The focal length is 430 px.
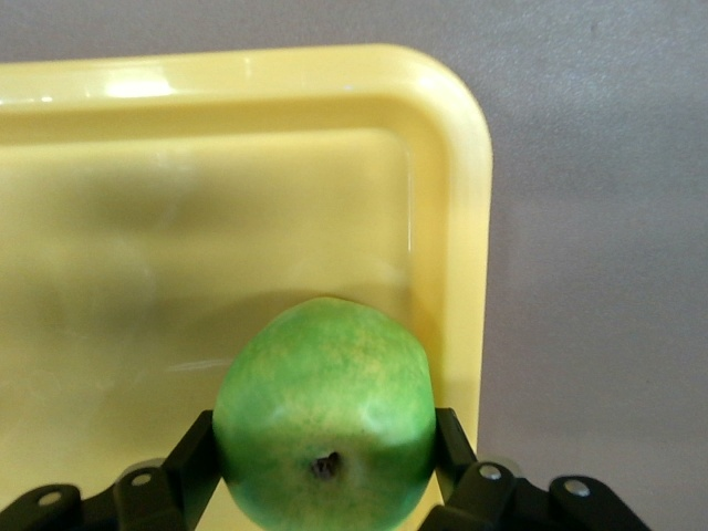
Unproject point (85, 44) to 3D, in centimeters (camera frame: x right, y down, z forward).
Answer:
(-10.1, -8.3, 15.8)

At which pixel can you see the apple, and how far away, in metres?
(324, 412), 0.124 metres

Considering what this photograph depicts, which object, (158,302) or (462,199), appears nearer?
(462,199)

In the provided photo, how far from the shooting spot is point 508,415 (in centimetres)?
20.1

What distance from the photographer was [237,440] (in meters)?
0.130

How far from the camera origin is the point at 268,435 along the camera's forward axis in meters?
0.125

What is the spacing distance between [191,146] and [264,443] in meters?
0.113

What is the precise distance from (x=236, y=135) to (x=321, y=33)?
0.159 ft

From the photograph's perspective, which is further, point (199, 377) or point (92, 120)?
point (199, 377)

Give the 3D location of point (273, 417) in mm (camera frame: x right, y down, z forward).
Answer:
(-24, 44, 125)

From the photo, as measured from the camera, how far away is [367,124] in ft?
0.509

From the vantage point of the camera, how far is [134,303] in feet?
0.614

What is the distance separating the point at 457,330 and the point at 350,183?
69 millimetres

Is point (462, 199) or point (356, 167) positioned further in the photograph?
point (356, 167)

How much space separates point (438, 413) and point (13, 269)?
7.38 inches

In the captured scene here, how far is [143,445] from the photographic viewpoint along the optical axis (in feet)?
0.691

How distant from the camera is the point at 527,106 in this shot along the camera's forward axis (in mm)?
159

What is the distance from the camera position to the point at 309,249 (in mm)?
176
